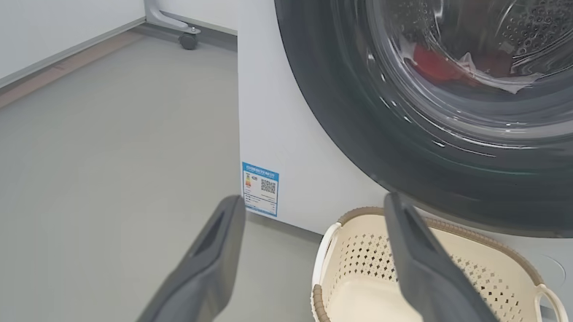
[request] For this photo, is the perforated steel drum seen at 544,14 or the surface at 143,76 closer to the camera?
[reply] the perforated steel drum seen at 544,14
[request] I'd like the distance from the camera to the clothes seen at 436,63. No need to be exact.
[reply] about 0.42m
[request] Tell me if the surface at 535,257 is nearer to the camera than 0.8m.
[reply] yes
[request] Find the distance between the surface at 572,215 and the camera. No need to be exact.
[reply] about 0.36m
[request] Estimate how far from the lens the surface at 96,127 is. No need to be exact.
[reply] about 0.73m
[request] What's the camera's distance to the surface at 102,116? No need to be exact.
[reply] about 0.75m
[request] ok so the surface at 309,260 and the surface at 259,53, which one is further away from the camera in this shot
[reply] the surface at 309,260
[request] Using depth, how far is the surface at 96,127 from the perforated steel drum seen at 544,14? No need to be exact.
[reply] about 0.76m
